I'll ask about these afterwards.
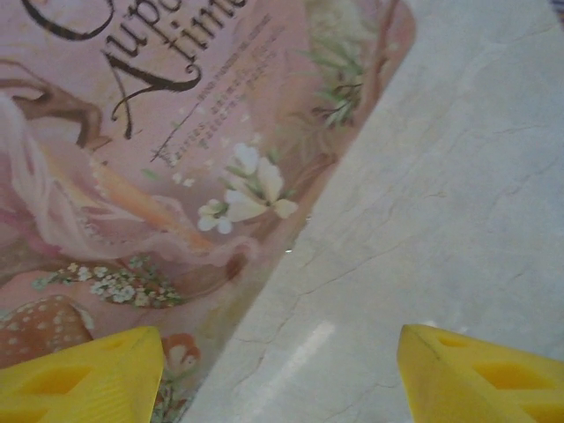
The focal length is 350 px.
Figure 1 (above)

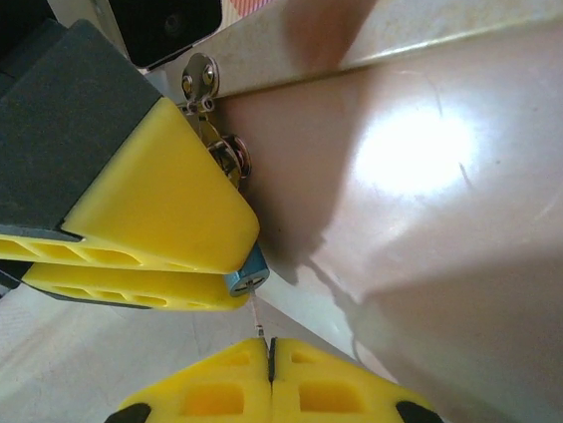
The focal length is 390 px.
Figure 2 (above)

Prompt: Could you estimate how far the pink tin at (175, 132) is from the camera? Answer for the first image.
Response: That's 12.0cm.

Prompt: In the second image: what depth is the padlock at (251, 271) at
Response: It's roughly 9.9cm from the lens.

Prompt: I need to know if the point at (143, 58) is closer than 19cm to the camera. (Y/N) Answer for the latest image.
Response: Y

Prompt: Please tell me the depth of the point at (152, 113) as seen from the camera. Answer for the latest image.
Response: About 8.5cm from the camera.

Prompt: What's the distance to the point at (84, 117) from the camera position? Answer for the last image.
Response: Its depth is about 8.2cm.

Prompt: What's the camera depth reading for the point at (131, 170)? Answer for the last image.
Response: Maybe 8.0cm.

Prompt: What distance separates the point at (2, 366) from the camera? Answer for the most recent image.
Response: About 39.5cm from the camera.

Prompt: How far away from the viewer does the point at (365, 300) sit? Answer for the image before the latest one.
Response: Looks like 24.1cm.

